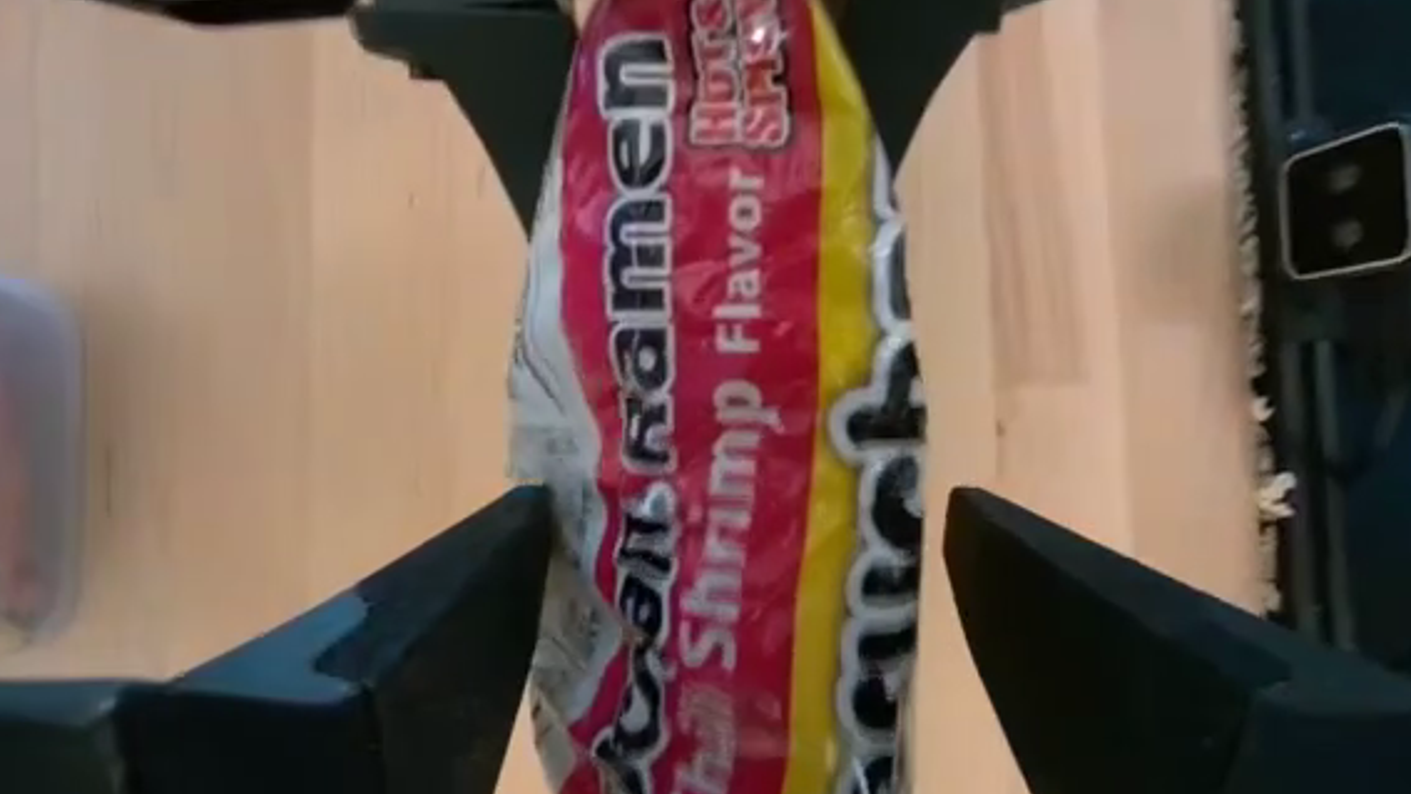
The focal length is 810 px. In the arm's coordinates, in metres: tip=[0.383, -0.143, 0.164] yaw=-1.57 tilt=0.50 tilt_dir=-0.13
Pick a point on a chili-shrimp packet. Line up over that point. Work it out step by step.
Chili-shrimp packet: pixel (725, 369)
Going straight down, the gripper lands at: (743, 516)
Error right in the picture ≈ -0.005 m
Error up in the picture ≈ 0.017 m
Picture right, in the arm's axes = (cos(yaw), sin(yaw)) = (cos(-1.57), sin(-1.57)) = (0.001, -1.000)
Picture up, in the arm's axes = (-sin(yaw), cos(yaw)) = (1.000, 0.001)
Move = error right · picture right + error up · picture up = -0.005 · (0.001, -1.000) + 0.017 · (1.000, 0.001) = (0.017, 0.005) m
Goal = tip + move = (0.383, -0.143) + (0.017, 0.005) = (0.400, -0.138) m
Distance to move = √(0.017² + 0.005²) = 0.018 m
Lined up before moving (within 0.02 m)? 0.018 < 0.02, so yes
